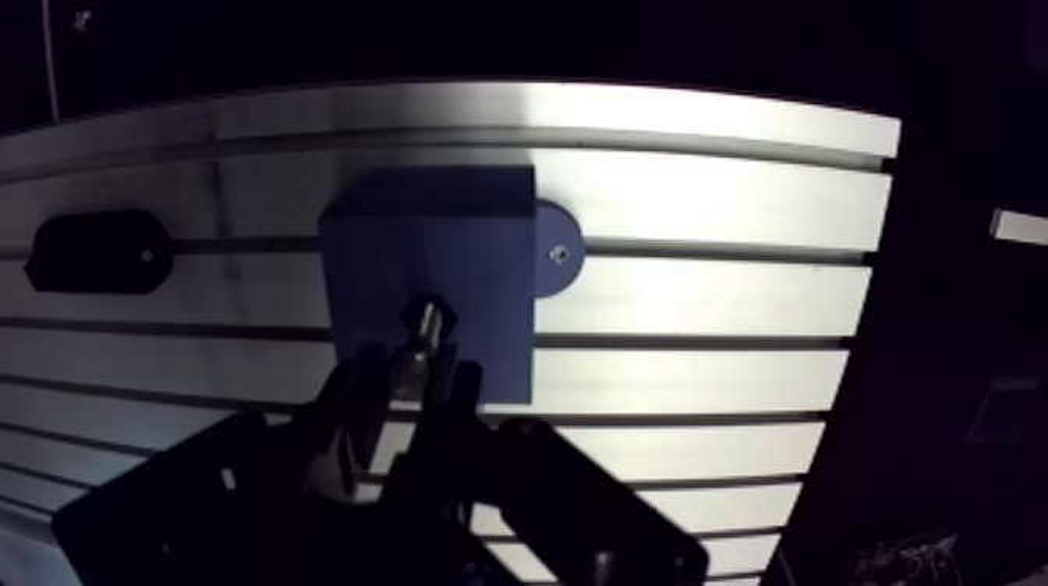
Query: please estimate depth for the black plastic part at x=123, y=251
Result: ~25.9 cm.
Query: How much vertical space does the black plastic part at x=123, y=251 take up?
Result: ~2.2 cm.
